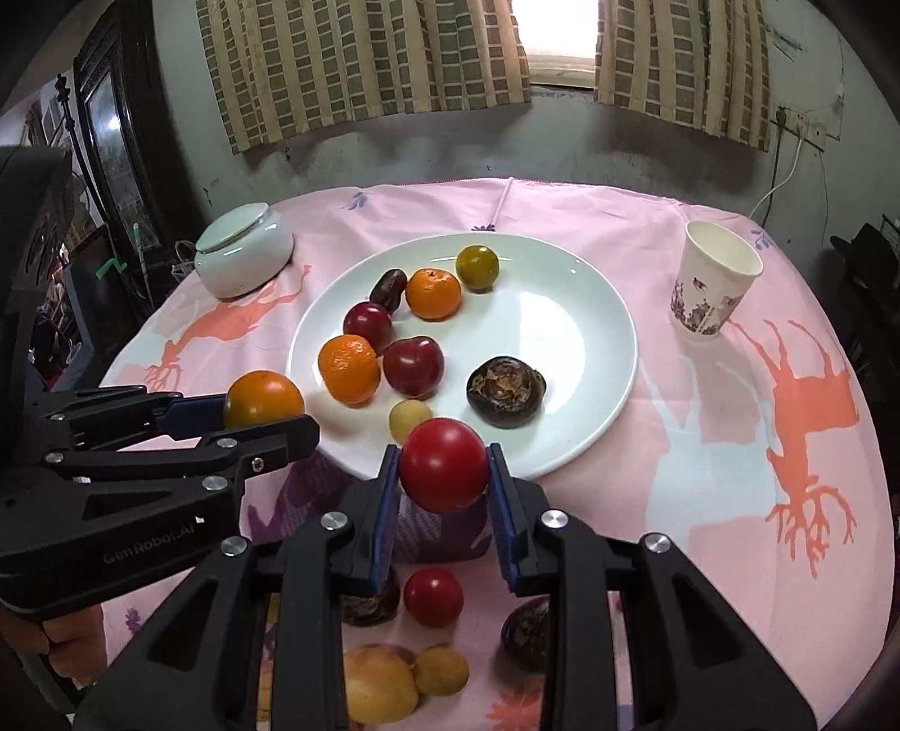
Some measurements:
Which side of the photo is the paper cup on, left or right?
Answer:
right
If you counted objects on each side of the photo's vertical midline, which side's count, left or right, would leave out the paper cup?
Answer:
left
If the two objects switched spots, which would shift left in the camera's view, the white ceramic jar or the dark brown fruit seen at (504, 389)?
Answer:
the dark brown fruit
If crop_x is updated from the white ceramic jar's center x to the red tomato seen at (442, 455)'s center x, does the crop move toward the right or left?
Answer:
right
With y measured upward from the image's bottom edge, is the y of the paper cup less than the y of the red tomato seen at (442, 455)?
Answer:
no
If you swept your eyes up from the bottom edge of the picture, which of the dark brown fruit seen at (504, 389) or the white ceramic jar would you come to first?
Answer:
the dark brown fruit
